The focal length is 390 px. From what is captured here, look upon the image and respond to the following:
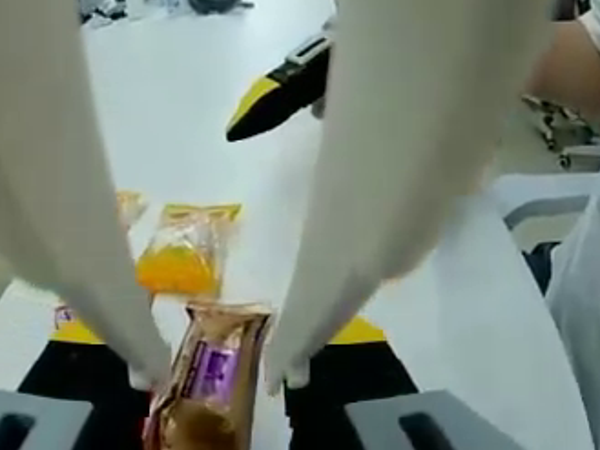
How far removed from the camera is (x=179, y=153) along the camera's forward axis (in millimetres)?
311

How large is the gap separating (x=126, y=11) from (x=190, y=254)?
121.3 centimetres

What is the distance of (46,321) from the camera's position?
168mm

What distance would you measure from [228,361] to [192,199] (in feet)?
0.47

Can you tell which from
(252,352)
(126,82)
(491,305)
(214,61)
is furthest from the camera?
(214,61)

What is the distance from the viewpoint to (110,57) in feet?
2.04

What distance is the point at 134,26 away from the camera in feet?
3.01

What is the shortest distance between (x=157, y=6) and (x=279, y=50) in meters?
0.89

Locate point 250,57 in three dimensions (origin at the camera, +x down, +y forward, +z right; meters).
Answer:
(-0.255, 0.547, -0.071)

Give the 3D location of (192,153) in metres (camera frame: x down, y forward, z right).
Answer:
(-0.059, 0.311, -0.090)

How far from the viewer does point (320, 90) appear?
249 millimetres

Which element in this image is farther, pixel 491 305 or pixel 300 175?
pixel 300 175

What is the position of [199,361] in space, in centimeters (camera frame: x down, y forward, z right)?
(5.6, 14.5, -3.7)

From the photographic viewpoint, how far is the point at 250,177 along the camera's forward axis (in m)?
0.28

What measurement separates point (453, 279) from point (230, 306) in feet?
0.39

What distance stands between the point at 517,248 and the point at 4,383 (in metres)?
0.28

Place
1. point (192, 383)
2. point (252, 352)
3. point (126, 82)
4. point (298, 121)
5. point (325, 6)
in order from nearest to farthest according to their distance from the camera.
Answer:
point (192, 383)
point (252, 352)
point (298, 121)
point (126, 82)
point (325, 6)

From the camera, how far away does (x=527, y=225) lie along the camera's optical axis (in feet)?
1.24

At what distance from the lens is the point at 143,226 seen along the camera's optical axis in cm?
23.5

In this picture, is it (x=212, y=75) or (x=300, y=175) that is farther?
(x=212, y=75)

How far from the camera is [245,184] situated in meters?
0.28

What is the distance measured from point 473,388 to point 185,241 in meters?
0.16

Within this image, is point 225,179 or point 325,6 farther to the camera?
point 325,6
